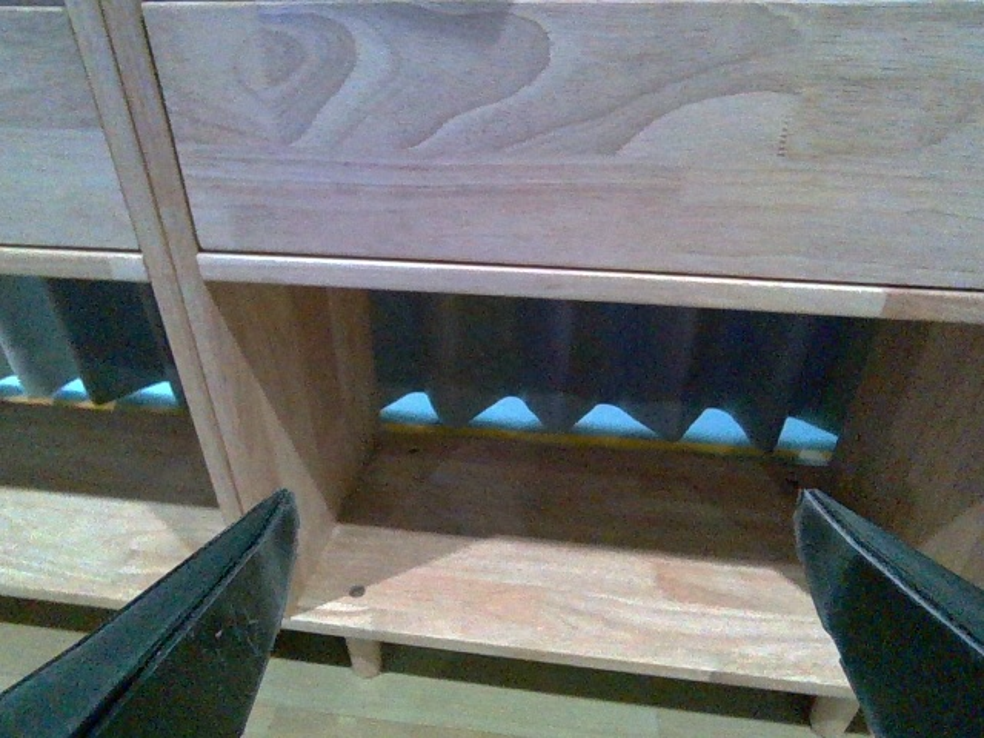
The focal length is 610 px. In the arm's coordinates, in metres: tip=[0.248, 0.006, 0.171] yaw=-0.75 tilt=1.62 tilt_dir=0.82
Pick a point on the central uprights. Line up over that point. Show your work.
Central uprights: pixel (154, 262)
Spot straight below the gripper: below the picture
Offset right in the picture ≈ -0.219 m
Offset up in the picture ≈ 0.287 m
Picture right, in the arm's axes = (cos(yaw), sin(yaw)) = (cos(-0.75), sin(-0.75)) = (0.732, -0.682)
Picture up, in the arm's axes = (-sin(yaw), cos(yaw)) = (0.682, 0.732)
Move = offset right * picture right + offset up * picture up = -0.219 * (0.732, -0.682) + 0.287 * (0.682, 0.732) = (0.035, 0.359) m
New position = tip + move = (0.248, 0.006) + (0.035, 0.359) = (0.283, 0.365) m
Length of the move = sqrt(0.035^2 + 0.359^2) = 0.361 m
Already lined up (within 0.02 m)? 0.361 >= 0.02, so no
